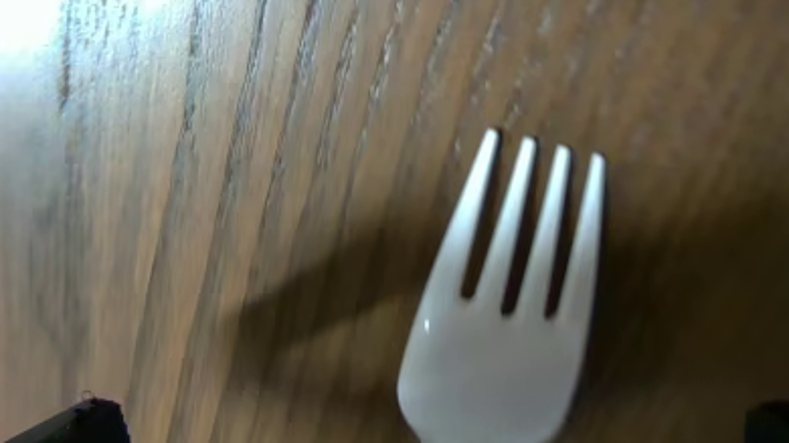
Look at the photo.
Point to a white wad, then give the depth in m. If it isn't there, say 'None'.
None
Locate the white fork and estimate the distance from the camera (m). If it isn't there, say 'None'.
[496, 344], 0.103 meters
